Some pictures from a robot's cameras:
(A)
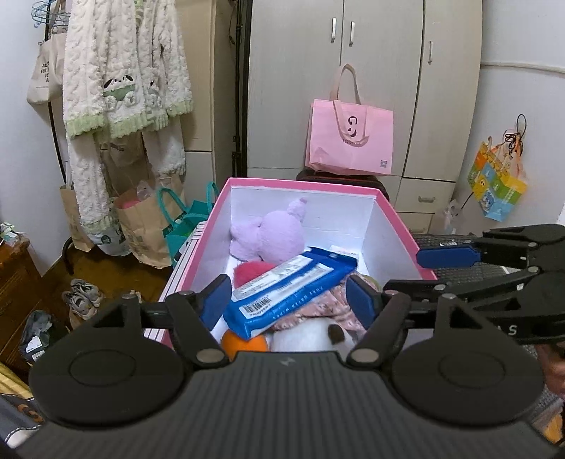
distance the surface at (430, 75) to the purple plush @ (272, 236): 104.7 cm
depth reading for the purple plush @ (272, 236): 33.3 cm
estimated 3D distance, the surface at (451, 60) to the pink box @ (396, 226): 107.6 cm
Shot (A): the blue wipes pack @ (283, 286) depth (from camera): 23.4 cm
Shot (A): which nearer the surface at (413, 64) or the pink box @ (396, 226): The pink box @ (396, 226)
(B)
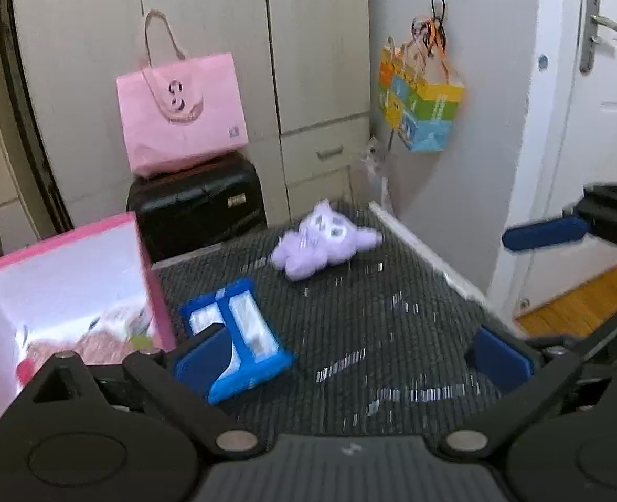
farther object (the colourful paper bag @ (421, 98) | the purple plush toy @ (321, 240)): The colourful paper bag
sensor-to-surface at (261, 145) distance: 118.9 cm
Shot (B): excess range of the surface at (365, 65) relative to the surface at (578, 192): 30.9 cm
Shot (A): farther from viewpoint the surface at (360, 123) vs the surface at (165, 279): The surface at (165, 279)
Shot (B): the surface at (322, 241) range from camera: 43.5 cm
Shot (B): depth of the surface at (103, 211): 105.0 cm
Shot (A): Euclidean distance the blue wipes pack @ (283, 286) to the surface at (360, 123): 83.6 cm
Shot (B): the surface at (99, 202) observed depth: 103.1 cm
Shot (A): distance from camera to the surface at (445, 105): 94.4 cm
